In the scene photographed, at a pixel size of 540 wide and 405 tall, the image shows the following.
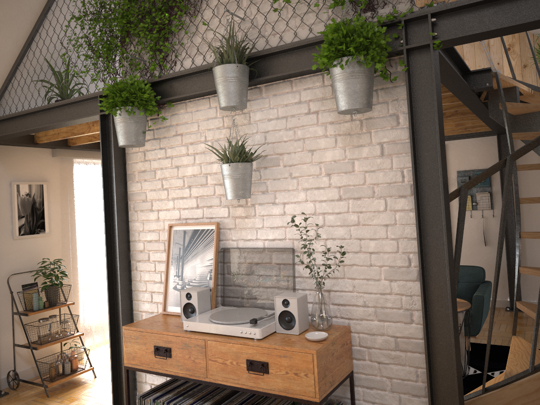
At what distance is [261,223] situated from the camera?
110 inches

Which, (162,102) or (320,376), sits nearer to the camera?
(320,376)

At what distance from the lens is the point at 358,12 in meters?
2.45

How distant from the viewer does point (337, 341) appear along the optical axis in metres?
2.32

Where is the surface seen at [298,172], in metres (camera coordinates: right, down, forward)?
(0.16, -0.06, 2.68)

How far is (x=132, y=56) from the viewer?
3.18 meters

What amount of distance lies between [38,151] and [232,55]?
3.28 meters

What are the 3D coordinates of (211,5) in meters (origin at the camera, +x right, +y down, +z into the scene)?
(-0.37, -1.14, 3.00)

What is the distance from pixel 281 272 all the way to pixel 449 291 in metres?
0.94

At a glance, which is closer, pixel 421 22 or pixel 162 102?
pixel 421 22

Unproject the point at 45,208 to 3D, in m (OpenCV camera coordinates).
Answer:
(-2.39, 0.28, 4.97)

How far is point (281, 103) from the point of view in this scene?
2.73 m

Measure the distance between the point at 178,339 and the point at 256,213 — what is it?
2.74 feet

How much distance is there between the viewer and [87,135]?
16.3 feet

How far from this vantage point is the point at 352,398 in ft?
8.06

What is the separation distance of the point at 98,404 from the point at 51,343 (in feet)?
2.74

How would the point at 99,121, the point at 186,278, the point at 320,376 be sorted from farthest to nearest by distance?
the point at 99,121, the point at 186,278, the point at 320,376

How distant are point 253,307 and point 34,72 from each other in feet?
9.10

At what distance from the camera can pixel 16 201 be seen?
15.4ft

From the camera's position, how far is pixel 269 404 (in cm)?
253

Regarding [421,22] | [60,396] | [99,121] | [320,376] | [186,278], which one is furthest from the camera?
[60,396]

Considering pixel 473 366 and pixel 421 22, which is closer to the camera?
pixel 421 22

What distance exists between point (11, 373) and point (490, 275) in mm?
5920
